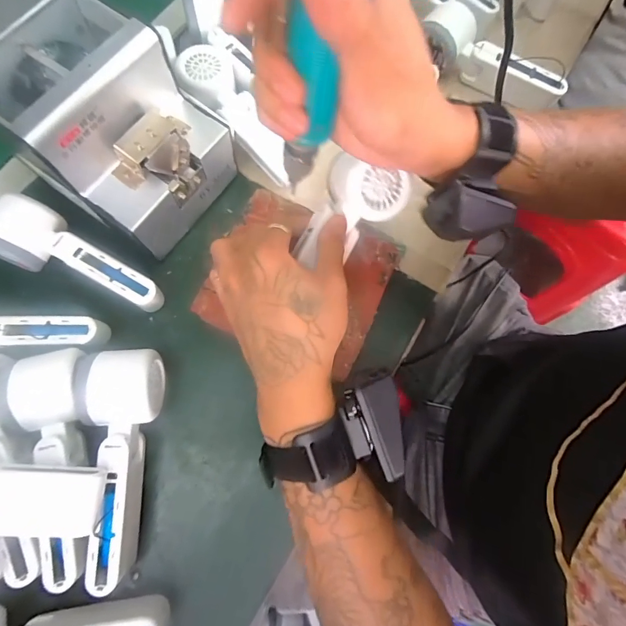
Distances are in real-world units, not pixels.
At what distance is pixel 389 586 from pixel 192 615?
0.163m

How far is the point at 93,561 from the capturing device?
0.977 ft

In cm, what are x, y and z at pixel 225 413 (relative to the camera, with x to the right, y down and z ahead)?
(-7.9, 8.7, 36.5)

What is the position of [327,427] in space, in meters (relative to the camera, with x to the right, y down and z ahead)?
(0.008, 0.069, 0.258)

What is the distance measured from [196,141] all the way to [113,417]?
9.10 inches

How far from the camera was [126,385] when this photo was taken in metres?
0.325

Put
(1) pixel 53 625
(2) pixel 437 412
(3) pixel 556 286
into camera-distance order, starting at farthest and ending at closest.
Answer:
(3) pixel 556 286
(2) pixel 437 412
(1) pixel 53 625

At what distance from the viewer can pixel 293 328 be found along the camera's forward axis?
0.864 ft

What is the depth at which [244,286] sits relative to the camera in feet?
0.897

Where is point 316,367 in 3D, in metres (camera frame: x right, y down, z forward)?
(0.001, 0.033, 0.261)

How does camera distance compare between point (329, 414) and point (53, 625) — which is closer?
point (329, 414)

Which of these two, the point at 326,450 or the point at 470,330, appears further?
the point at 470,330

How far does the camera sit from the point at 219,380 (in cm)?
37.5

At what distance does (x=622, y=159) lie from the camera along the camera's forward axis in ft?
0.942

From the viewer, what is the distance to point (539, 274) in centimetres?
86.6

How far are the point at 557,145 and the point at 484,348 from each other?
0.286 meters

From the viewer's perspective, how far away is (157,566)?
32.9cm

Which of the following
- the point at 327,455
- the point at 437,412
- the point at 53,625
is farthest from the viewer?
the point at 437,412

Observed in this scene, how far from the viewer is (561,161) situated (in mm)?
279

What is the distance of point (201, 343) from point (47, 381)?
0.124 meters

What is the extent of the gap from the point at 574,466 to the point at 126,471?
31.5cm

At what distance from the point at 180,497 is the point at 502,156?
0.350 m

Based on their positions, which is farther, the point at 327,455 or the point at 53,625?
the point at 53,625
